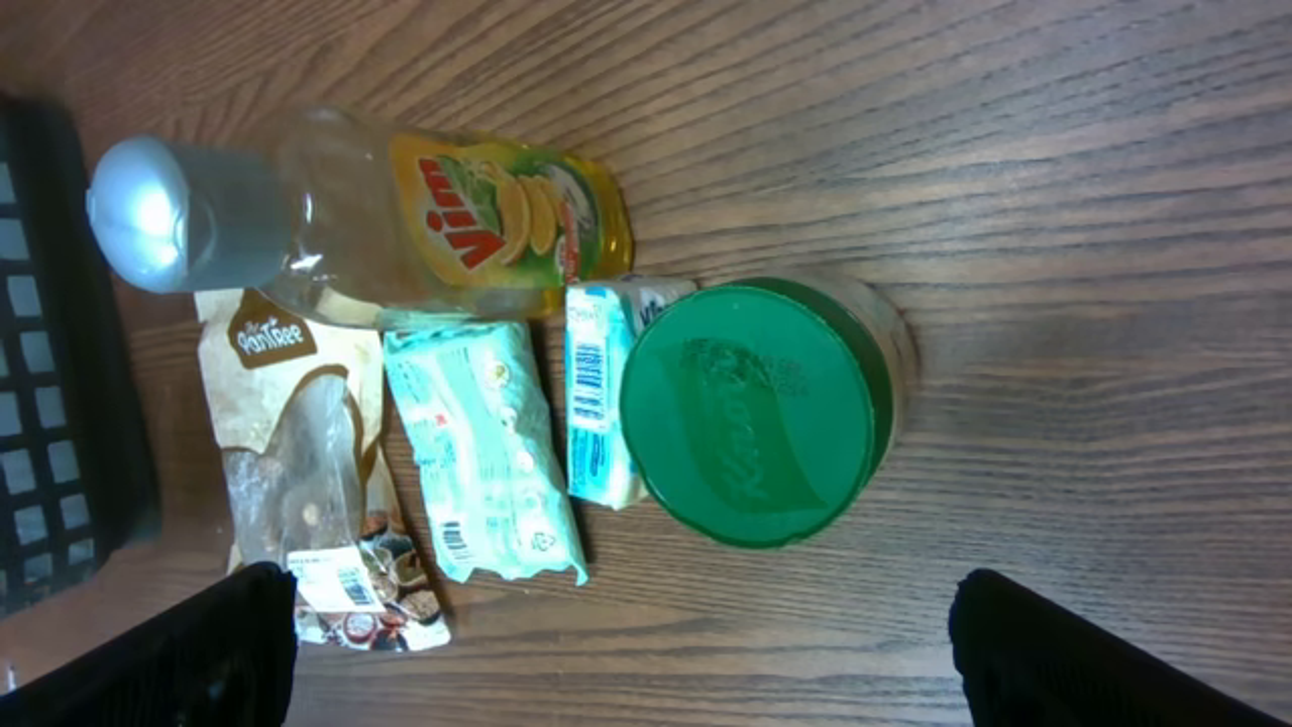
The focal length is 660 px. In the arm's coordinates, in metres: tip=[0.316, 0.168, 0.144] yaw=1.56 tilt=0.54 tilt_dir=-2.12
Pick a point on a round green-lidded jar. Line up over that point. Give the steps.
Round green-lidded jar: at (758, 412)
Where the gripper would land: (775, 464)
Error right in the image ≈ -0.005 m
Error up in the image ≈ 0.011 m
Image right, in the arm's axes = (cos(yaw), sin(yaw)) = (cos(1.56), sin(1.56)) = (0.011, 1.000)
Image up, in the arm's axes = (-sin(yaw), cos(yaw)) = (-1.000, 0.011)
Move = error right × image right + error up × image up = -0.005 × (0.011, 1.000) + 0.011 × (-1.000, 0.011) = (-0.011, -0.005) m
Goal = tip + move = (0.316, 0.168) + (-0.011, -0.005) = (0.305, 0.163) m
Length of the move = √((-0.011)² + (-0.005)²) = 0.012 m
Lined up to begin with (within 0.02 m)? 0.012 < 0.02, so yes
